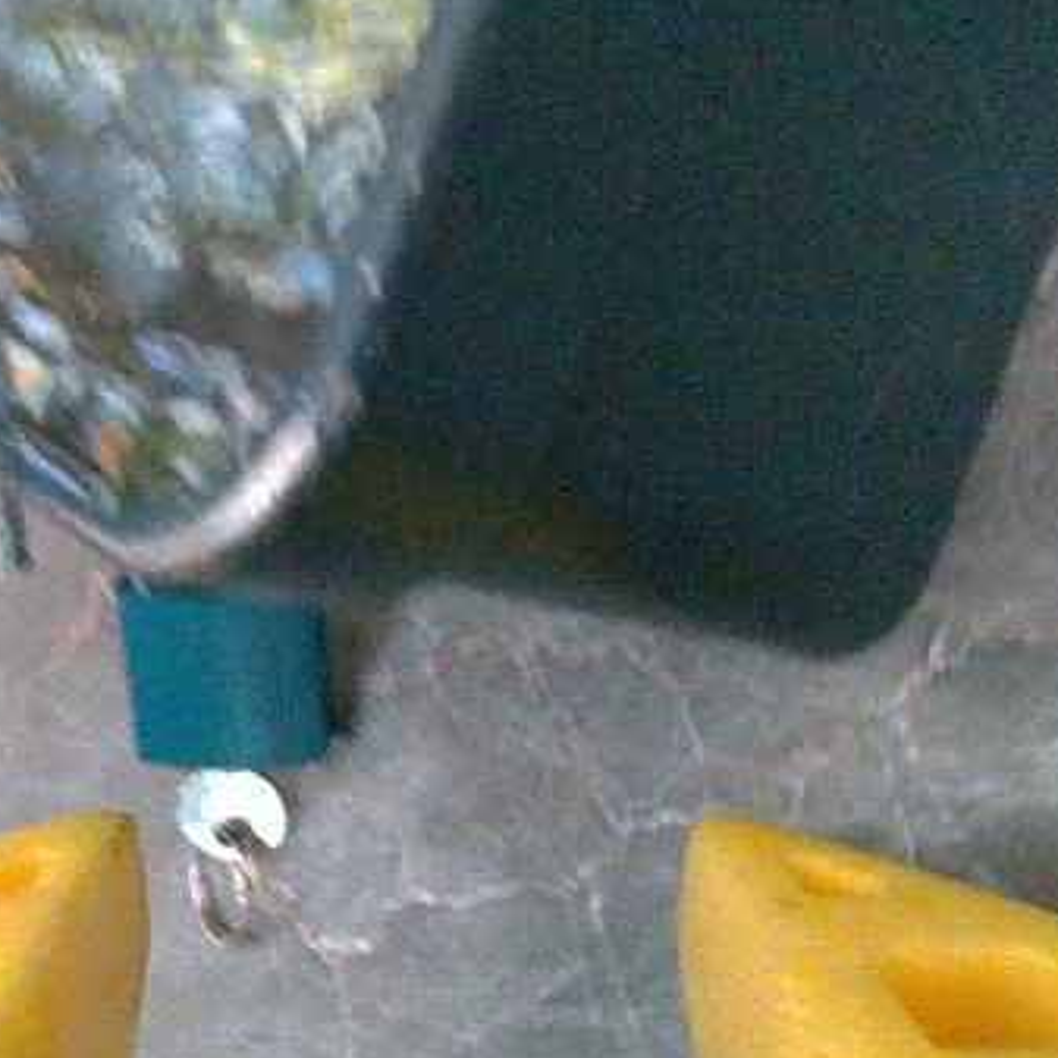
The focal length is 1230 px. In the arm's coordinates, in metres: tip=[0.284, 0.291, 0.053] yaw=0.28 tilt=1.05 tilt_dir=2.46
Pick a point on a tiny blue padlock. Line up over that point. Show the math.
Tiny blue padlock: pixel (230, 689)
Spot straight below the gripper: (694, 866)
Gap right in the picture ≈ -0.051 m
Gap up in the picture ≈ 0.020 m
Picture right, in the arm's axes = (cos(yaw), sin(yaw)) = (cos(0.28), sin(0.28)) = (0.961, 0.276)
Picture up, in the arm's axes = (-sin(yaw), cos(yaw)) = (-0.276, 0.961)
Move = gap right · picture right + gap up · picture up = -0.051 · (0.961, 0.276) + 0.020 · (-0.276, 0.961) = (-0.055, 0.005) m
Goal = tip + move = (0.284, 0.291) + (-0.055, 0.005) = (0.229, 0.296) m
Length of the move = √((-0.055)² + 0.005²) = 0.055 m
Lined up before moving (within 0.02 m)? 0.055 ≥ 0.02, so no
